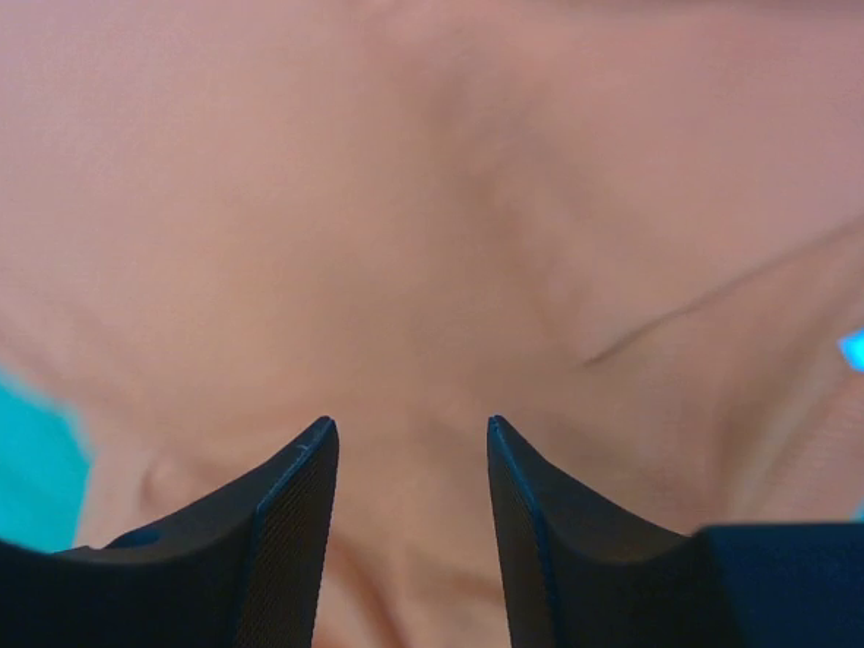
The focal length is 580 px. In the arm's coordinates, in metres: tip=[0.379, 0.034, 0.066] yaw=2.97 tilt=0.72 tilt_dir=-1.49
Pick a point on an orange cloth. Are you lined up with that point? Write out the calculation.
Orange cloth: pixel (601, 225)
Where the gripper would land if lowered vertically: (446, 385)
Gap right in the picture ≈ 0.050 m
Gap up in the picture ≈ 0.053 m
Picture right, in the arm's axes = (cos(yaw), sin(yaw)) = (cos(2.97), sin(2.97)) = (-0.985, 0.171)
Picture up, in the arm's axes = (-sin(yaw), cos(yaw)) = (-0.171, -0.985)
Move = gap right × picture right + gap up × picture up = 0.050 × (-0.985, 0.171) + 0.053 × (-0.171, -0.985) = (-0.058, -0.044) m
Goal = tip + move = (0.379, 0.034) + (-0.058, -0.044) = (0.321, -0.010) m
Distance to move = √((-0.058)² + (-0.044)²) = 0.073 m
Lined up (within 0.02 m)? 0.073 ≥ 0.02, so no
